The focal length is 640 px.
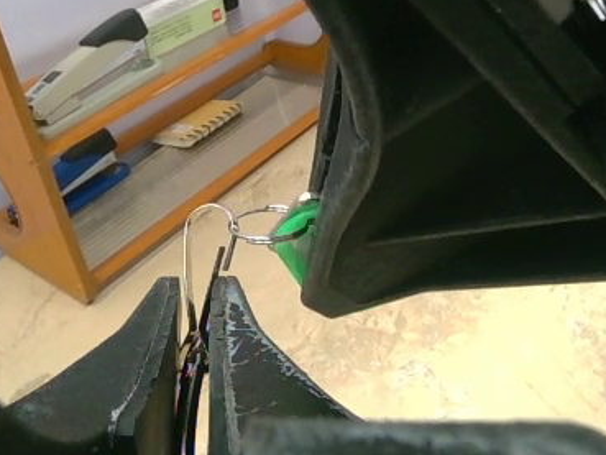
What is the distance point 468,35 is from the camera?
7.0 cm

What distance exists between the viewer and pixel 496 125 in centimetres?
10.8

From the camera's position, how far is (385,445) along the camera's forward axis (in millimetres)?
35

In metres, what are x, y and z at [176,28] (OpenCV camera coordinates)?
(-0.127, -0.200, 0.622)

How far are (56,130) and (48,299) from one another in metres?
0.172

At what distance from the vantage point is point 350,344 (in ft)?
1.642

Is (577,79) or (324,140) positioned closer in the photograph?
(577,79)

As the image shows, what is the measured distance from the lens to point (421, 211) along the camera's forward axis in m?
0.127

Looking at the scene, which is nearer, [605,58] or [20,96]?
[605,58]

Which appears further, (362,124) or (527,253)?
(527,253)

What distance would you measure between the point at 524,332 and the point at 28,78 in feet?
1.730

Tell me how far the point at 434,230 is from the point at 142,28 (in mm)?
504

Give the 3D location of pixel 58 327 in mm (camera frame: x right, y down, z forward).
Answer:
(-215, 88, 549)

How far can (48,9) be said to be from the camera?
63.6 centimetres

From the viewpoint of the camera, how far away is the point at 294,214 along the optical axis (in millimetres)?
142

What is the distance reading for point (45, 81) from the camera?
0.502m

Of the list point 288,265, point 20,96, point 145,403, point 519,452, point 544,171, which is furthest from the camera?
point 20,96

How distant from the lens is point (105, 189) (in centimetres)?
71.4

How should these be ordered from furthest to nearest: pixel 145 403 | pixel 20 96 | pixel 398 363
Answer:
pixel 398 363 → pixel 20 96 → pixel 145 403

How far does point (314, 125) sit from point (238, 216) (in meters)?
0.190

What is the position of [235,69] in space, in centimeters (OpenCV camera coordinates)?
(-9.5, -22.3, 88.7)

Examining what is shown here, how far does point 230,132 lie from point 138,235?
0.228m

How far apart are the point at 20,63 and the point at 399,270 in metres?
0.602
